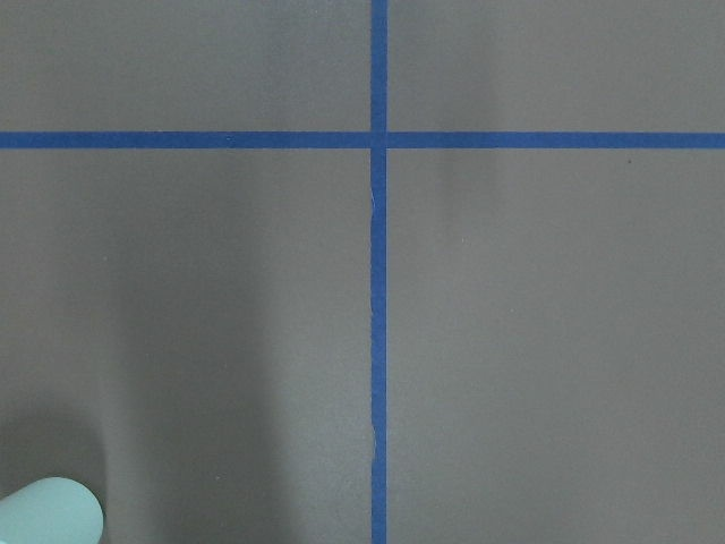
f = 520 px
Query: Report the depth value at the green cup at (52, 512).
Result: ~0.287 meters
Query: What distance separates the spot at pixel (237, 485) from the camera?
Result: ~0.337 meters
Query: Is it more than 0.7 meters from the camera to the spot at pixel (453, 92)?
Result: no
Query: What's the distance from my viewpoint to the spot at pixel (554, 364)?
Result: ~0.340 meters
Query: What's the 3D distance the spot at pixel (300, 166) to the green cup at (52, 512)?
Result: ~0.242 meters
Query: i need the depth for the spot at pixel (578, 407)
Result: ~0.343 meters
Query: I'm checking: the spot at pixel (262, 194) further than 0.6 meters from the camera?
Result: no
Query: In this picture, how far from the camera is the spot at pixel (300, 166)?
Result: ~0.323 meters
